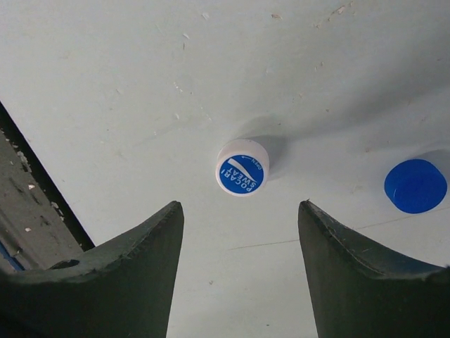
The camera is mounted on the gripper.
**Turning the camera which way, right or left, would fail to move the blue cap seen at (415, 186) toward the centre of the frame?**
left

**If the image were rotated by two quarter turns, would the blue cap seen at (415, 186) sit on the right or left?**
left

